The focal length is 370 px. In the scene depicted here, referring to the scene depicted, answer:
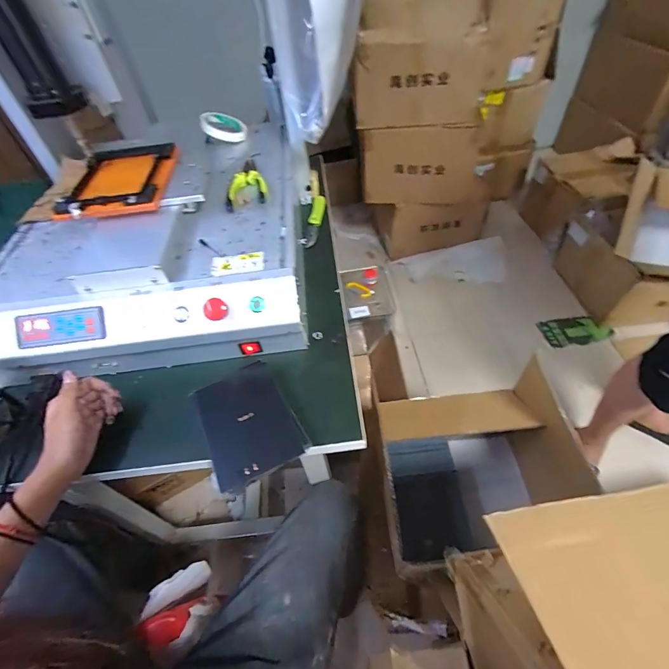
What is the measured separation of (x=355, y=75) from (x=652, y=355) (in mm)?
1195

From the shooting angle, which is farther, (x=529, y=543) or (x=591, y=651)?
(x=529, y=543)

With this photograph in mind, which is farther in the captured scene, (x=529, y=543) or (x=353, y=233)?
(x=353, y=233)

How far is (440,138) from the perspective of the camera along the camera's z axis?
139.9 cm

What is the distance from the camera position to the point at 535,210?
1682mm

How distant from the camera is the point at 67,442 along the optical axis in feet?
1.399

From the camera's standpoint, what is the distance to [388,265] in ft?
5.855

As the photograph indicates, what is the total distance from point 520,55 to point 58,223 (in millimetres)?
1831

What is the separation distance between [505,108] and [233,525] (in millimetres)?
2035

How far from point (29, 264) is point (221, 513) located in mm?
880

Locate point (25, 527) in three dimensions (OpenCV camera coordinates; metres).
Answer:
(-0.328, 0.204, 0.393)

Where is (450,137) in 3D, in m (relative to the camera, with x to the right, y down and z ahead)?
(0.434, -0.739, 1.386)

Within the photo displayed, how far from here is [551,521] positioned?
0.326 meters

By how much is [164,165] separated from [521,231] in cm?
164.4

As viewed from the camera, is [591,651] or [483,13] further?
[483,13]

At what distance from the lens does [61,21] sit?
500mm

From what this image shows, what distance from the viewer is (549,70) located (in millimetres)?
1571

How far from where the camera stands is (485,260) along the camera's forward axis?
1745 millimetres

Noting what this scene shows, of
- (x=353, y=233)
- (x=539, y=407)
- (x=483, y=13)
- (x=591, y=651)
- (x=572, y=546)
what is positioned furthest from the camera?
(x=353, y=233)

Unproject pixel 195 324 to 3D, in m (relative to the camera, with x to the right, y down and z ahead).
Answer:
(-0.182, -0.013, 0.482)

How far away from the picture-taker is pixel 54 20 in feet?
1.635

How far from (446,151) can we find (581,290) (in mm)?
798

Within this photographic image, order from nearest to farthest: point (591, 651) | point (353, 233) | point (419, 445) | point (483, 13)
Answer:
point (591, 651) < point (419, 445) < point (483, 13) < point (353, 233)
